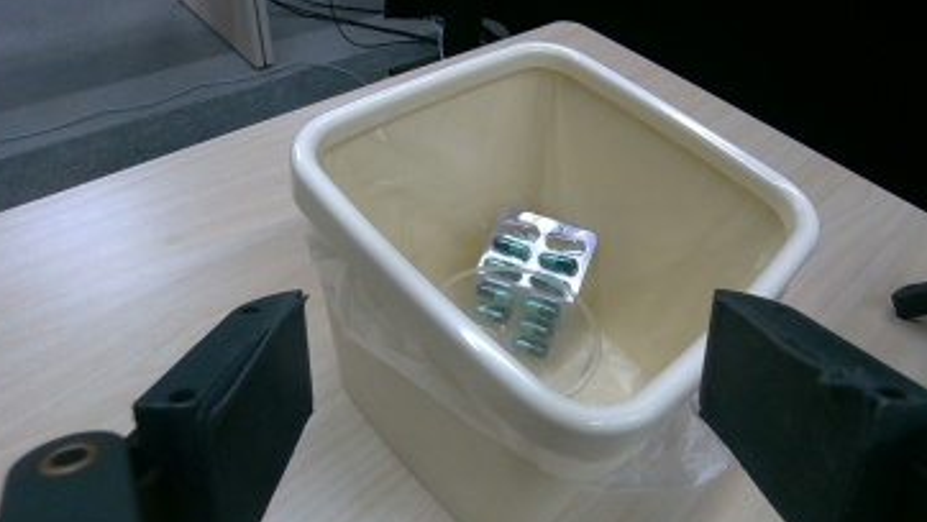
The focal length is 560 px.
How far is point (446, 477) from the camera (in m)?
0.243
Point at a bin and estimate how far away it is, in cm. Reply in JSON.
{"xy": [521, 129], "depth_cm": 28.7}
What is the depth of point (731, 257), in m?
0.247
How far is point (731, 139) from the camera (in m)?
0.507
